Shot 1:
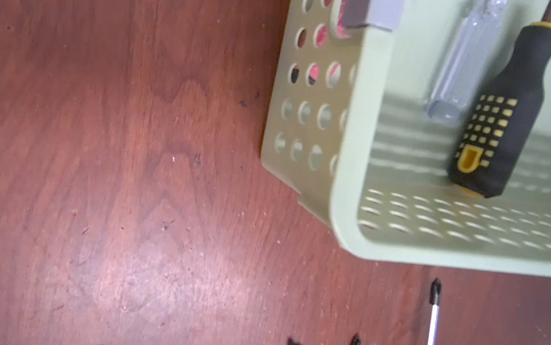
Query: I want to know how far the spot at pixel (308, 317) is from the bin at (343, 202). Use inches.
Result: 5.4
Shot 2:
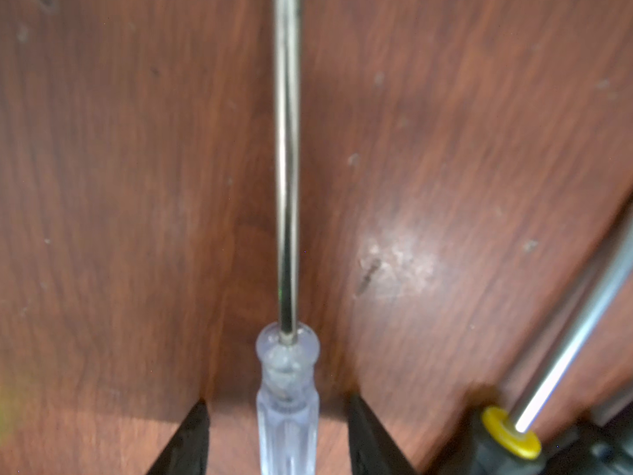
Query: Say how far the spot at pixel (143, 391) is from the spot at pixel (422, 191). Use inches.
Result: 3.7
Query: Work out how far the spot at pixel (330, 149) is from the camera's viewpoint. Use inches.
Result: 2.4
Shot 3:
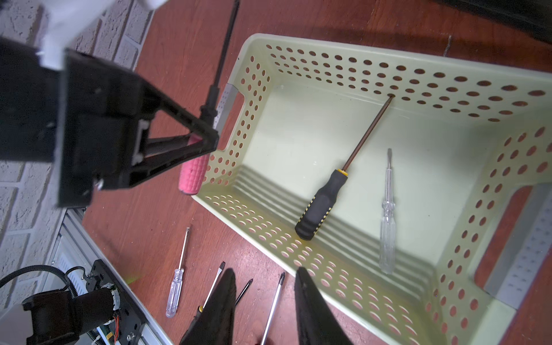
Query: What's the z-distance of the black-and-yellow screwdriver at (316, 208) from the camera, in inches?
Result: 9.3
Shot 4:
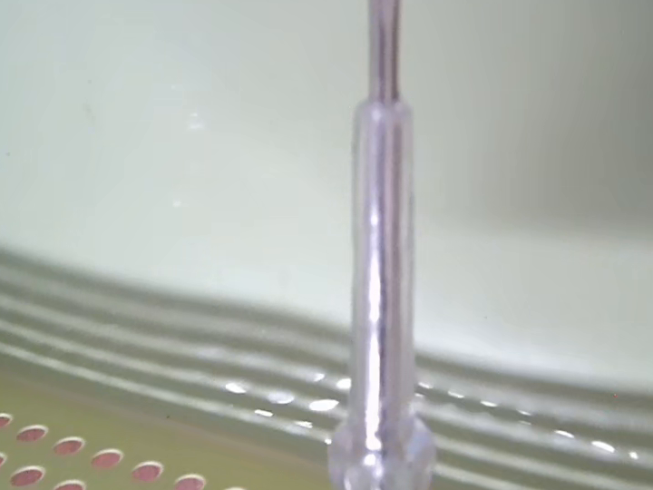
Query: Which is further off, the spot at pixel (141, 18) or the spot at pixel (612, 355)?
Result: spot at pixel (141, 18)
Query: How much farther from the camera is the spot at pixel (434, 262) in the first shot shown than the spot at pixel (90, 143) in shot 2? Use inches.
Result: 3.6
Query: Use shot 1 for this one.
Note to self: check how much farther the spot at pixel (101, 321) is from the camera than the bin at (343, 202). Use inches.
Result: 2.4
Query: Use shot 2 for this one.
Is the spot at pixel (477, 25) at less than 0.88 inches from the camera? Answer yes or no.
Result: no
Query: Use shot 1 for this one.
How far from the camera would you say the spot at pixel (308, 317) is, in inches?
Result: 9.6
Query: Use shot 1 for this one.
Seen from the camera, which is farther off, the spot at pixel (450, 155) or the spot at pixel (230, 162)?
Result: spot at pixel (450, 155)
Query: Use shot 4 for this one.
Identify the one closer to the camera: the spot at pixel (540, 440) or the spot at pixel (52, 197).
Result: spot at pixel (540, 440)
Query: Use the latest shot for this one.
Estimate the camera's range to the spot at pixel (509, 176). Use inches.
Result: 5.6
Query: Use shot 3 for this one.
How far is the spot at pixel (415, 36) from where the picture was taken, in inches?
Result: 9.2
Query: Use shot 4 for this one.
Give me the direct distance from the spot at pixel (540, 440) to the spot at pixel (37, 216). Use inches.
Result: 6.5
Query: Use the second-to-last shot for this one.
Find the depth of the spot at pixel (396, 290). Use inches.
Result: 8.3
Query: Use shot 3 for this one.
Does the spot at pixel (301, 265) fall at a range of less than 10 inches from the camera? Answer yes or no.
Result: yes
